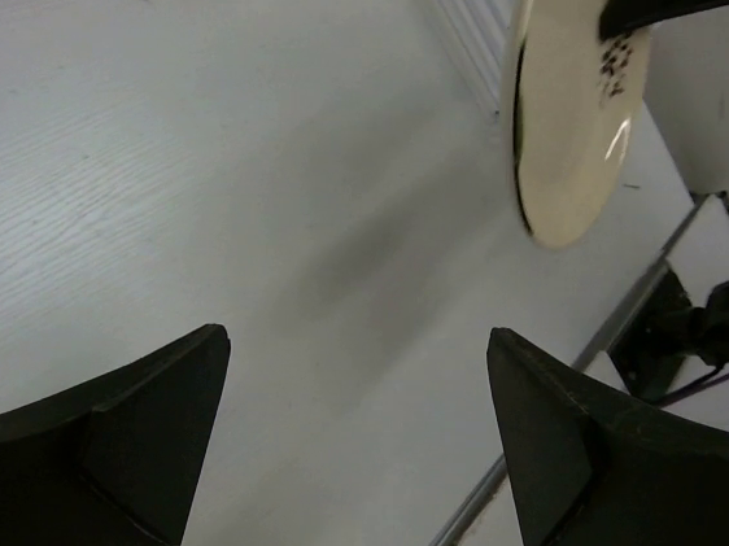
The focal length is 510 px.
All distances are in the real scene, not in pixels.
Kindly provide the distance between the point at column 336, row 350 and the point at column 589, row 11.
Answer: 12.3 inches
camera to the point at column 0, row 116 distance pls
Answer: 13.8 inches
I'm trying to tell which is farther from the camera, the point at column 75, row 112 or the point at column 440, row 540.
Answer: the point at column 440, row 540
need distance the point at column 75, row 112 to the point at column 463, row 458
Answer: 17.7 inches
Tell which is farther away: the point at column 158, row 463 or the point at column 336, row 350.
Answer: the point at column 336, row 350
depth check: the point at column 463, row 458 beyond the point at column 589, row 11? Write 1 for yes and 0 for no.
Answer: 1
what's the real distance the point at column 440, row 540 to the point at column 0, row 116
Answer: 19.6 inches
